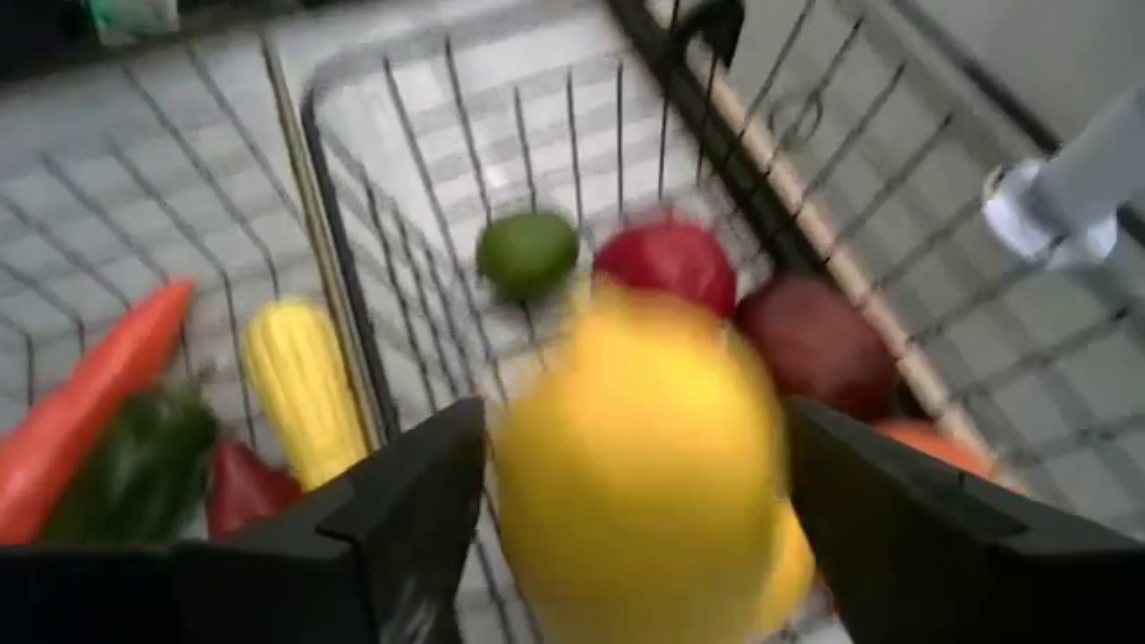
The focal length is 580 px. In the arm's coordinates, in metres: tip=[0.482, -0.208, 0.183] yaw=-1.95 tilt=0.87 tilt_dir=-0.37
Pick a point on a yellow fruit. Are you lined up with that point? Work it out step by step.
Yellow fruit: at (639, 469)
Going straight down, the gripper lands at: (628, 423)
Offset right in the picture ≈ -0.001 m
Offset up in the picture ≈ -0.017 m
Picture right, in the arm's axes = (cos(yaw), sin(yaw)) = (cos(-1.95), sin(-1.95)) = (-0.370, -0.929)
Picture up, in the arm's axes = (-sin(yaw), cos(yaw)) = (0.929, -0.370)
Move = offset right × picture right + offset up × picture up = -0.001 × (-0.370, -0.929) + (-0.017) × (0.929, -0.370) = (-0.015, 0.007) m
Goal = tip + move = (0.482, -0.208) + (-0.015, 0.007) = (0.467, -0.201) m
Length of the move = √((-0.015)² + 0.007²) = 0.017 m
Lined up (within 0.02 m)? 0.017 < 0.02, so yes
